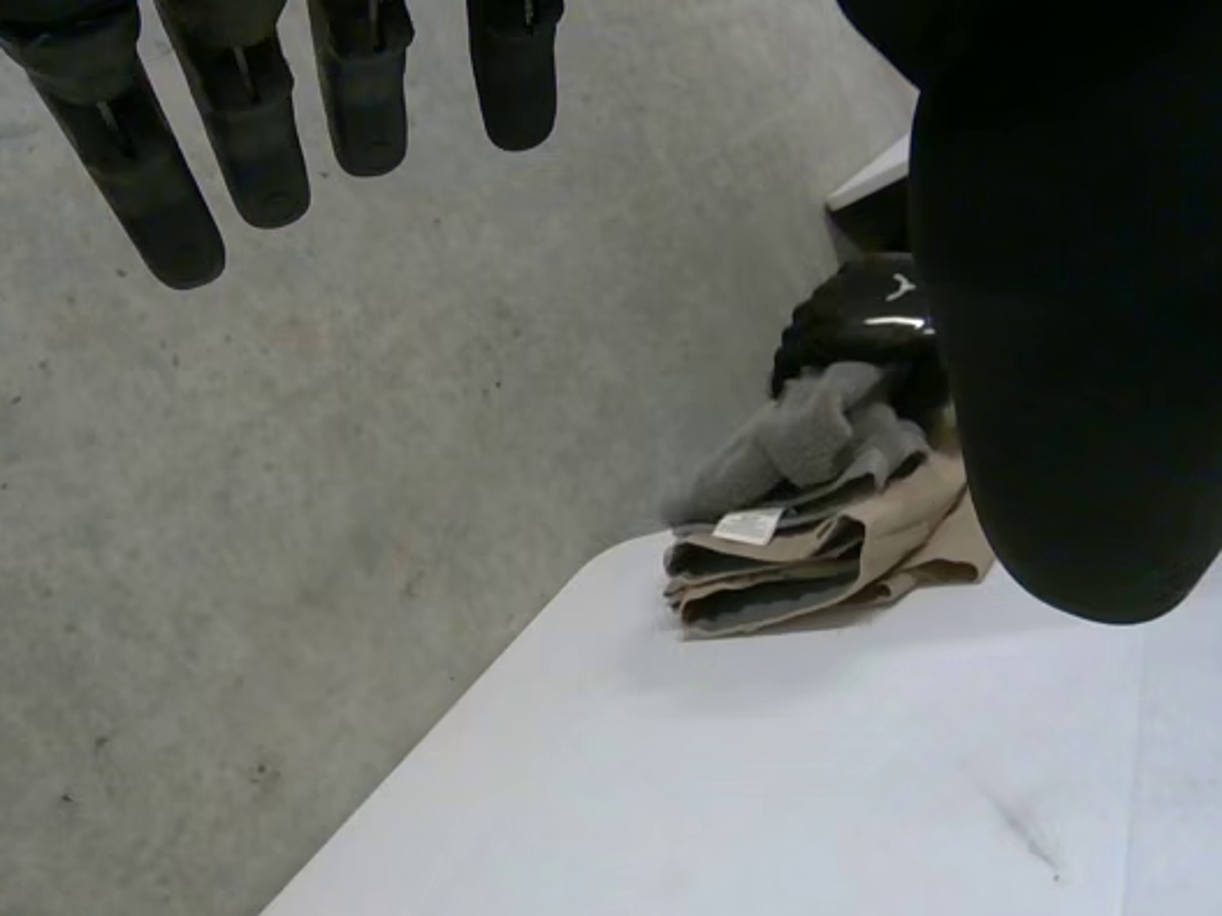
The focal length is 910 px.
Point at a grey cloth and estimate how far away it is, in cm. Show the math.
Pixel: (826, 437)
Edges: (776, 399), (801, 501)
Apparent span = sqrt((801 - 776)^2 + (501 - 399)^2) = 105 px
Physical span: about 7.1 cm
Distance = focal length * physical span / apparent span = 910 * 7.1 / 105 = 61.5 cm
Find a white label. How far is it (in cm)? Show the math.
Pixel: (750, 527)
Edges: (717, 526), (777, 526)
Apparent span = 777 - 717 = 60 px
Physical span: about 4.3 cm
Distance = focal length * physical span / apparent span = 910 * 4.3 / 60 = 65.2 cm
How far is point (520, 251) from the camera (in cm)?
102.5
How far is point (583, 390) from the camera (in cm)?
104.8
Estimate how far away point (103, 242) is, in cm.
68.3
